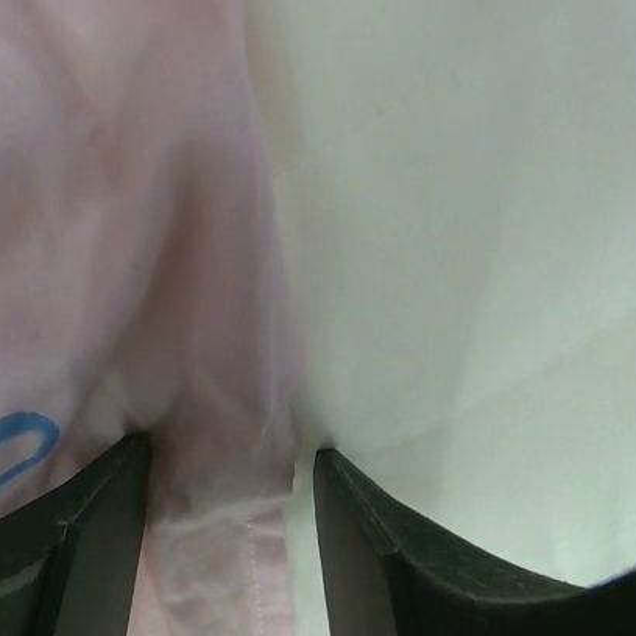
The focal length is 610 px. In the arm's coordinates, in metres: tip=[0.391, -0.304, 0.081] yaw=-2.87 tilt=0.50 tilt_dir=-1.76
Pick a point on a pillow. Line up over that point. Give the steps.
Pillow: pixel (504, 234)
Spot straight below the gripper: (229, 455)
Gap right in the picture ≈ 0.049 m
Gap up in the picture ≈ 0.056 m
Picture right, in the arm's axes = (cos(yaw), sin(yaw)) = (cos(-2.87), sin(-2.87)) = (-0.963, -0.268)
Picture up, in the arm's axes = (-sin(yaw), cos(yaw)) = (0.268, -0.963)
Move = gap right × picture right + gap up × picture up = 0.049 × (-0.963, -0.268) + 0.056 × (0.268, -0.963) = (-0.032, -0.067) m
Target = tip + move = (0.391, -0.304) + (-0.032, -0.067) = (0.359, -0.371) m
Distance to move = √((-0.032)² + (-0.067)²) = 0.074 m
Lined up to begin with (within 0.02 m)? 0.074 ≥ 0.02, so no
